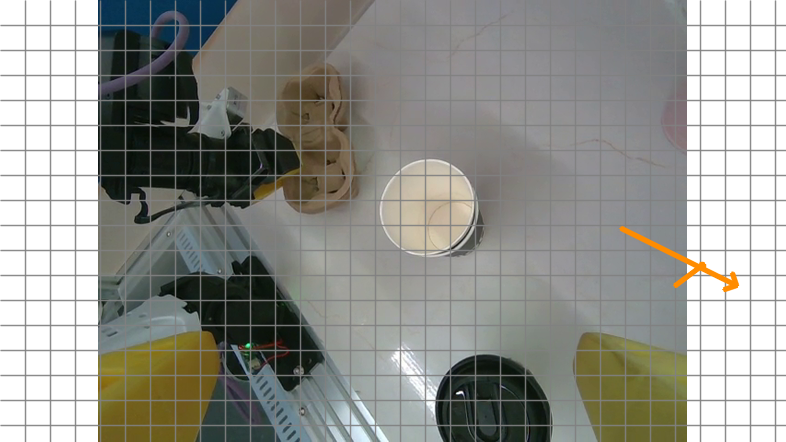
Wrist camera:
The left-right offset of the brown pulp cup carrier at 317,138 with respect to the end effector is 105 mm left.
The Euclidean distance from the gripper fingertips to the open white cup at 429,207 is 328 mm.
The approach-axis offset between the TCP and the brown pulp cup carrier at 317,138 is 420 mm.
